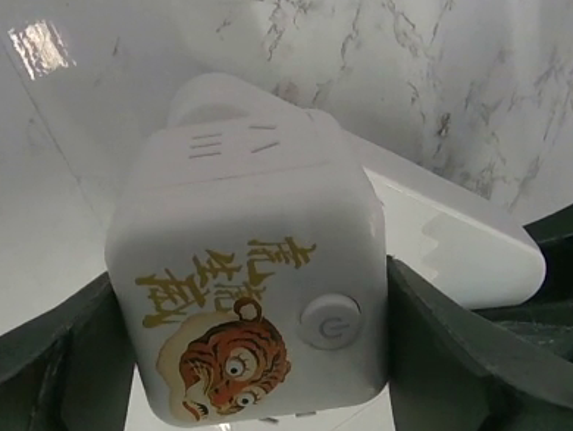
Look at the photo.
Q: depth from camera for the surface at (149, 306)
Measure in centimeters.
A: 11 cm
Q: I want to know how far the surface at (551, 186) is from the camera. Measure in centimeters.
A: 36 cm
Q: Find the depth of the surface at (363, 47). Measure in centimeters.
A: 23 cm
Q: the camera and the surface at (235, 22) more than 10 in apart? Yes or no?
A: no
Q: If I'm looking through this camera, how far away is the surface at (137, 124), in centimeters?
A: 18 cm
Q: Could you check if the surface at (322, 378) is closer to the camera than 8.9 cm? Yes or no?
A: no
